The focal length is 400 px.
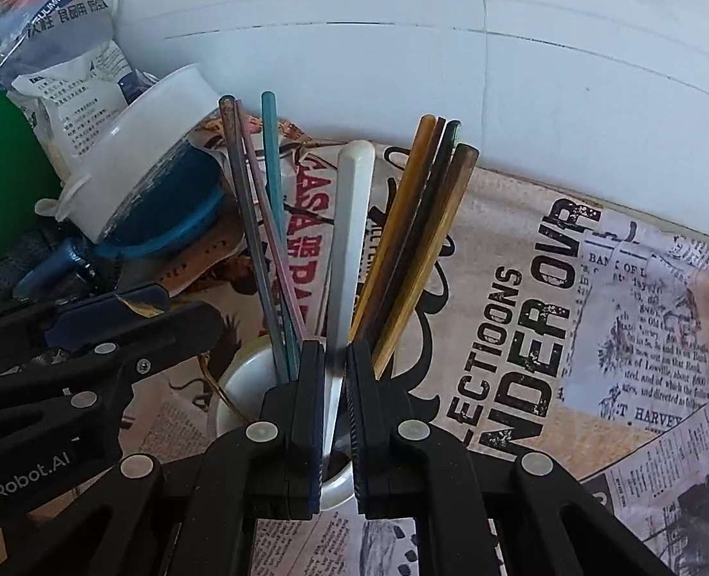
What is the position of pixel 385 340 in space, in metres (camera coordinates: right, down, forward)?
(0.013, 0.022, 0.169)

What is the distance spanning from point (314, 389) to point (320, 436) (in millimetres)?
15

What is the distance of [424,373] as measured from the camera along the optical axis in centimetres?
28.4

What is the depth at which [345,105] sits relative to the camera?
1.080ft

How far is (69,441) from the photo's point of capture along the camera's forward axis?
0.06 m

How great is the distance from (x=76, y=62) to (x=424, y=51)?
11.61 inches

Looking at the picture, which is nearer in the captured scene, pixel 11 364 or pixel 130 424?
pixel 11 364

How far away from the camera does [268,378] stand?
20.9cm

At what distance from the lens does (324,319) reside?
12.58 inches

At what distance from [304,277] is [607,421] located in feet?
0.90

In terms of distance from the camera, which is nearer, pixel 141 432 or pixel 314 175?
pixel 141 432

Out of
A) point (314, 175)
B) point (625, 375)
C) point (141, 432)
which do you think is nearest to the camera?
point (625, 375)

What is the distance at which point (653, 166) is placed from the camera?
0.775 feet

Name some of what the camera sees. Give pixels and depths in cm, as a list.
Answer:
- cup [243,378]: 20.3 cm
- white-handled fork [352,231]: 9.5 cm

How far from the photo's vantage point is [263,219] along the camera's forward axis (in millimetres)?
180

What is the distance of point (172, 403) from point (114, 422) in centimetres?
24.2

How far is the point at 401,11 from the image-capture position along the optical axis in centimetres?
23.2

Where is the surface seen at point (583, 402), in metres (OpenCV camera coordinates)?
(0.169, 0.086, 0.249)
